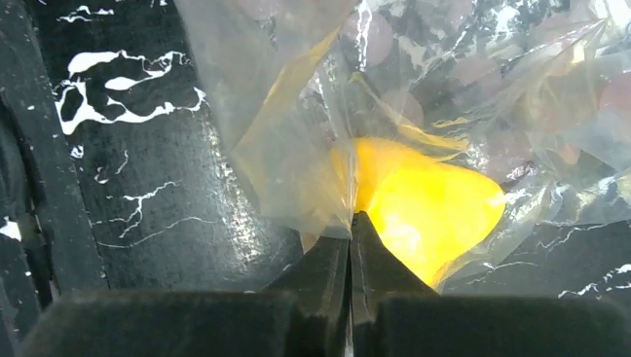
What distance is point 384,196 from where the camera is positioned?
0.152 metres

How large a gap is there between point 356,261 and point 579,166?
0.602 feet

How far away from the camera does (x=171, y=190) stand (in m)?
0.234

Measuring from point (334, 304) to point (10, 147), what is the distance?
0.234 metres

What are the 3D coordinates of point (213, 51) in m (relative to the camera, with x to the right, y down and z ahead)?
(-0.053, -0.067, 0.224)

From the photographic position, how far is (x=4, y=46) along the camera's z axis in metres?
0.230

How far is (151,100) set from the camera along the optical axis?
229 millimetres

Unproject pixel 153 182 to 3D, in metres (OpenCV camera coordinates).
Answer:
(-0.086, 0.002, 0.234)

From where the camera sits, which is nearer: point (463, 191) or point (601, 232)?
point (463, 191)

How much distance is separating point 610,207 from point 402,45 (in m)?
0.153

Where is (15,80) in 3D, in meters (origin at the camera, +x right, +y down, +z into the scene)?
(-0.156, -0.051, 0.232)

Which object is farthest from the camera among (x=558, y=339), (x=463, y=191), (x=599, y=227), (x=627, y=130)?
(x=599, y=227)

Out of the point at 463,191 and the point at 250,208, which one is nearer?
the point at 463,191

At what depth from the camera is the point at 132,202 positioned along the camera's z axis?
0.773 feet

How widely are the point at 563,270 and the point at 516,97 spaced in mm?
107

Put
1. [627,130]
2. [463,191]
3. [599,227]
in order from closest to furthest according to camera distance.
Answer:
[463,191], [627,130], [599,227]

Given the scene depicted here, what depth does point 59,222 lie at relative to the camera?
241 millimetres

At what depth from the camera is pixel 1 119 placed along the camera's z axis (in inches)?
9.25

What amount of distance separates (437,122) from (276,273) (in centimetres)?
12.1

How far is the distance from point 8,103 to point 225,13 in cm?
12.4

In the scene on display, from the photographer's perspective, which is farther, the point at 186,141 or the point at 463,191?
the point at 186,141

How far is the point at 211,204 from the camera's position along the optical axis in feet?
0.771

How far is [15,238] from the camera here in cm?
24.2
